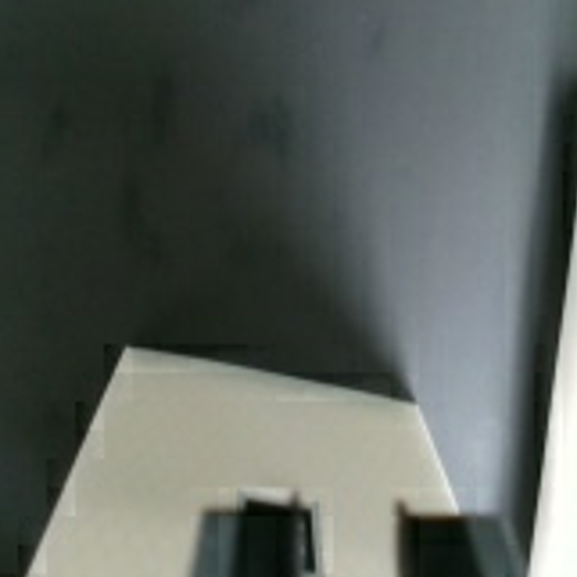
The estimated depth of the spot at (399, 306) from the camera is 23.2 cm.
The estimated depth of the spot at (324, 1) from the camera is 21.4 cm.
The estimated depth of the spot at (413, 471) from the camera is 19.6 cm.
